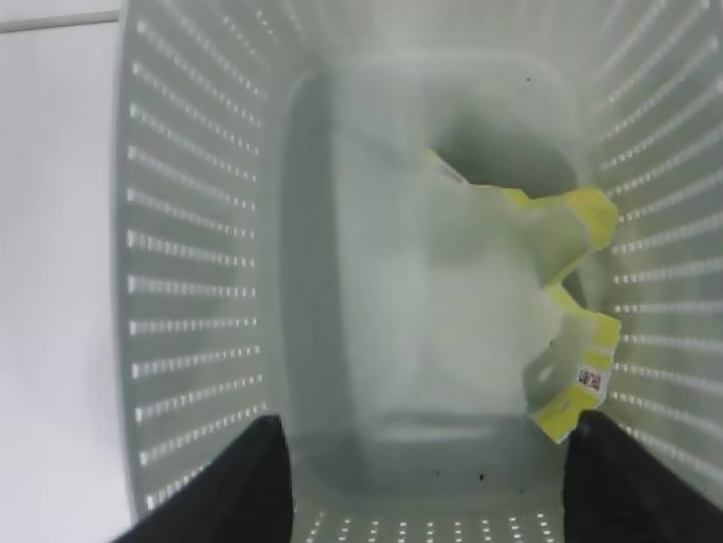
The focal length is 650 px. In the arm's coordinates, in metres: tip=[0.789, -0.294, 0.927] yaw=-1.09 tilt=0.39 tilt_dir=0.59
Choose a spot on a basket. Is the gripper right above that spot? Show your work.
Basket: at (202, 267)
Where the gripper would land: (430, 347)
Gap right in the picture ≈ -0.074 m
Gap up in the picture ≈ 0.029 m
Picture right, in the arm's axes = (cos(yaw), sin(yaw)) = (cos(-1.09), sin(-1.09)) = (0.462, -0.887)
Picture up, in the arm's axes = (-sin(yaw), cos(yaw)) = (0.887, 0.462)
Move = gap right × picture right + gap up × picture up = -0.074 × (0.462, -0.887) + 0.029 × (0.887, 0.462) = (-0.008, 0.079) m
New position = tip + move = (0.789, -0.294) + (-0.008, 0.079) = (0.781, -0.215) m
Length of the move = √((-0.008)² + 0.079²) = 0.079 m
Lined up (within 0.02 m)? 0.079 ≥ 0.02, so no
